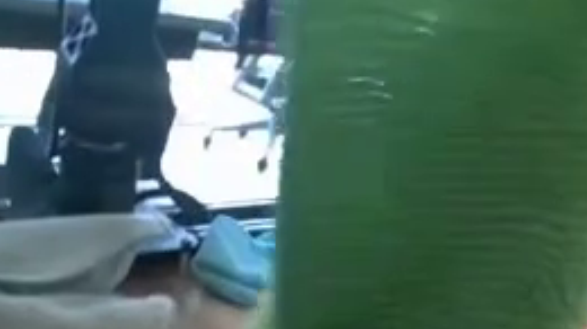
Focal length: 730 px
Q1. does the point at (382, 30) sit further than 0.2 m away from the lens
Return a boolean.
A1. false

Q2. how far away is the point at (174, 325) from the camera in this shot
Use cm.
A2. 54.6 cm

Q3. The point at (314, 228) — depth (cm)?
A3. 10.4 cm

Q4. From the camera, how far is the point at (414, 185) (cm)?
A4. 9.6 cm

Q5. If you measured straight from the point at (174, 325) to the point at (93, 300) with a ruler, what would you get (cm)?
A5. 6.2 cm

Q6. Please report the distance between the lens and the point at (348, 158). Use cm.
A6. 10.0 cm

